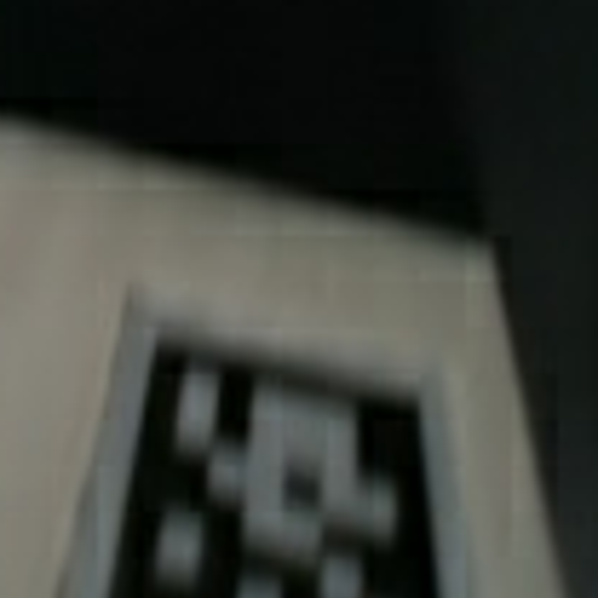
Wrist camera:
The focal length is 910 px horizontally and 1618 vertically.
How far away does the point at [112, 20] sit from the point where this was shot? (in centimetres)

About 7.9 cm.

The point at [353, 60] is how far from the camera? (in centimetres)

About 8.0 cm.

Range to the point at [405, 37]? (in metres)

About 0.079 m.

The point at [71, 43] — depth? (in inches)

About 3.1 in.

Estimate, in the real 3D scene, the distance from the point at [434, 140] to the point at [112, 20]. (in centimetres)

About 2.9 cm.

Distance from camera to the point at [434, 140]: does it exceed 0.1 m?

Nope.

